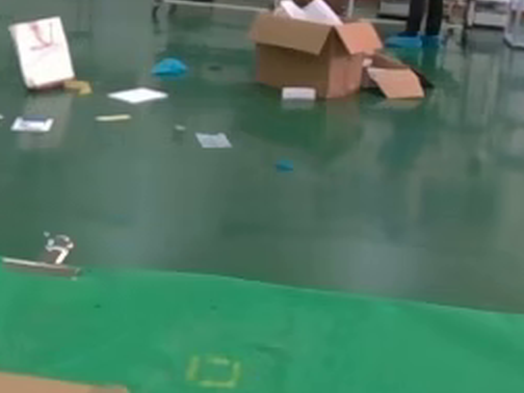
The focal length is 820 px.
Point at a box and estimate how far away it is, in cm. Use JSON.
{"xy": [300, 53], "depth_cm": 438.4}
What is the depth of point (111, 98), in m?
4.159
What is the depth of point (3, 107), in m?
3.902
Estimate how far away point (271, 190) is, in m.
3.171
